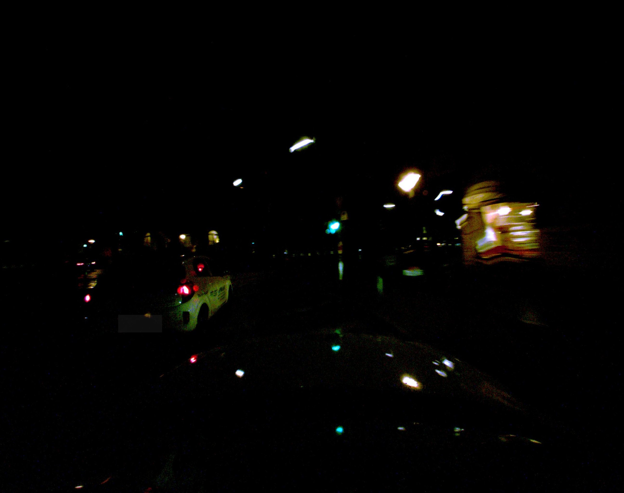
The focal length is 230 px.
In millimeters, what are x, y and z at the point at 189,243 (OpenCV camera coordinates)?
(-17999, -183, 33107)

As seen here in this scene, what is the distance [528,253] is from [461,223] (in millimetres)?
2365

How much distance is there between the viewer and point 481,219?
28.0 ft

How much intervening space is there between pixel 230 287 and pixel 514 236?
9194 millimetres

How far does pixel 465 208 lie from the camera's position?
25.0 ft

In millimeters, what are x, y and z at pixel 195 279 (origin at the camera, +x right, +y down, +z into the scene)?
(-2081, 584, 4031)

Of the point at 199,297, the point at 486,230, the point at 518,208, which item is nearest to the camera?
the point at 199,297

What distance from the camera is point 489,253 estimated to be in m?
8.30

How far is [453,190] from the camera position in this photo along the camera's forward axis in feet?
30.3

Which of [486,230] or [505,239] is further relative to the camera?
[486,230]

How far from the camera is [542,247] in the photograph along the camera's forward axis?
6544mm

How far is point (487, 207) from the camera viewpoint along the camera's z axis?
862 cm

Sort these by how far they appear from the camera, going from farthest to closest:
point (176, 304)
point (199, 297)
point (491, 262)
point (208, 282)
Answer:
point (491, 262) > point (208, 282) > point (199, 297) > point (176, 304)

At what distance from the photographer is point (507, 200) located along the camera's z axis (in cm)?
676

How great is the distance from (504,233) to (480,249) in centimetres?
93

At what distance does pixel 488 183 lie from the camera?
23.5ft

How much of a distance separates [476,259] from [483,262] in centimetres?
25

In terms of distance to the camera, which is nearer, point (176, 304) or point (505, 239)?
point (176, 304)

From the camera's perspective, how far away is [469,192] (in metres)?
7.62

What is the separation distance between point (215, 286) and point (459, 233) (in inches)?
348

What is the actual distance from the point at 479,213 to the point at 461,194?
0.97 meters

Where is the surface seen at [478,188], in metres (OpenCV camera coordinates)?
(5.12, -1.76, 7.35)

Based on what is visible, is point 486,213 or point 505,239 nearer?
point 505,239
